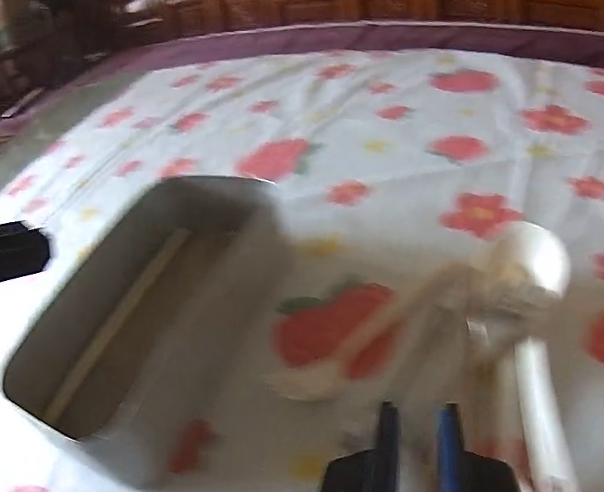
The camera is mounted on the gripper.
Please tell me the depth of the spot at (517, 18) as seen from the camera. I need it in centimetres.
105.6 centimetres

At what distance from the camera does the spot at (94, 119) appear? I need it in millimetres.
743 millimetres

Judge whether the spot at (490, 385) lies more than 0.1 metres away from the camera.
yes

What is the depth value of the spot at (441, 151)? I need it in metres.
0.418 metres

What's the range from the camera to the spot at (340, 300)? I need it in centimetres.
30.7 centimetres

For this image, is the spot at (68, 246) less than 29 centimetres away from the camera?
no

